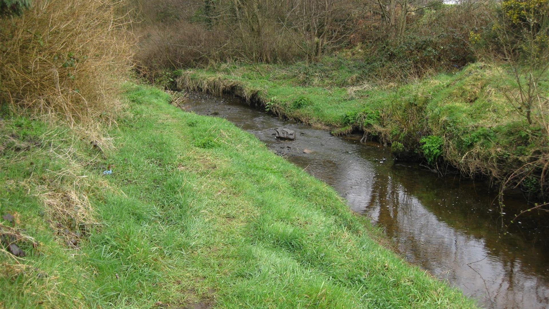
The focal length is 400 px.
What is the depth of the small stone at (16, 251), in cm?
331.6
